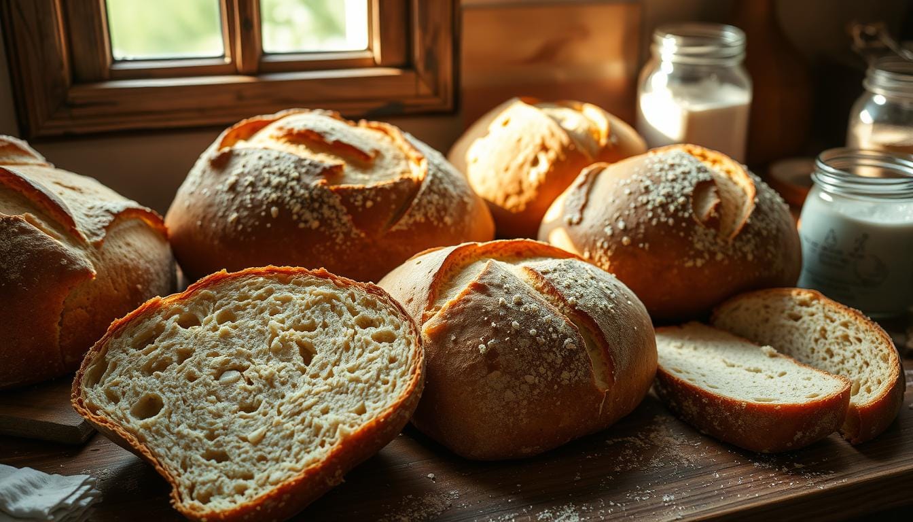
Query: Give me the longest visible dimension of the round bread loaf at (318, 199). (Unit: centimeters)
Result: Looks like 21.0 cm.
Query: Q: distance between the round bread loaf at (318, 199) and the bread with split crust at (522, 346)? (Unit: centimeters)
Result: Best guess: 19.9 cm.
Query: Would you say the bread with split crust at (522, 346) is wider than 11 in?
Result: no
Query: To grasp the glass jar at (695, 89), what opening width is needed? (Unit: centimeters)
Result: It's about 9.5 cm across.
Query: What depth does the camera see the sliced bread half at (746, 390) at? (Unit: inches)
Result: About 30.1 in.
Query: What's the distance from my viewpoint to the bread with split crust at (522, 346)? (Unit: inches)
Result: Depth: 28.3 in.
